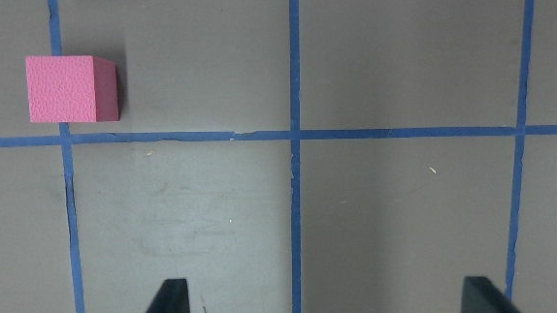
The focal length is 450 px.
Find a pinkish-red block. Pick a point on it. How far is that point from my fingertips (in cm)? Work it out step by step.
Where the fingertips would meet: at (324, 285), depth ≈ 15.9 cm
Pinkish-red block: at (72, 88), depth ≈ 40.7 cm
Ahead = object depth - fingertip depth = 40.7 - 15.9 = 24.8 cm
Right of the fingertips ≈ -20.9 cm
Down from the fingertips ≈ -11.7 cm
Total distance = √(ahead² + right² + down²) = √(24.8² + (-20.9)² + (-11.7)²) = 34.5 cm
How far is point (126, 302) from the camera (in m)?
0.503
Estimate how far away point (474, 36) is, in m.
0.466
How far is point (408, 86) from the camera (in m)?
0.473
